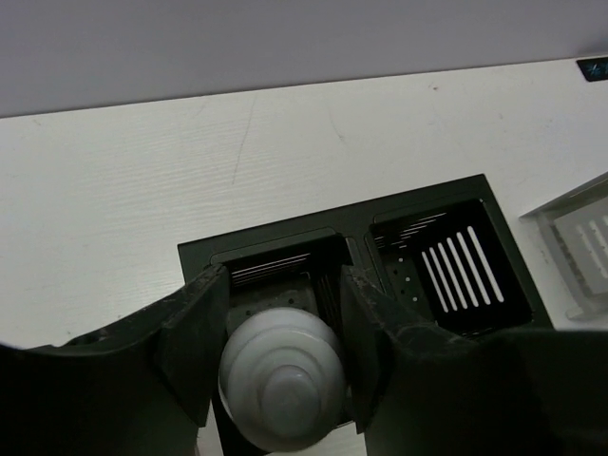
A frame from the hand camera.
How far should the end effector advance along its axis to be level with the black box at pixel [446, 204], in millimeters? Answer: 70 millimeters
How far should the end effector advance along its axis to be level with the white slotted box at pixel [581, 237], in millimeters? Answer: 126 millimeters
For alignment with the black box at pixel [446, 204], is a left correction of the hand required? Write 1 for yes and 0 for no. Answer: 0
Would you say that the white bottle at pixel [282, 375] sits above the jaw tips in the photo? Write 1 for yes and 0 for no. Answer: 0
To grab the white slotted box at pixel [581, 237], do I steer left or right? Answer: right
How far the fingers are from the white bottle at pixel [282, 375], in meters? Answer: 0.051 meters
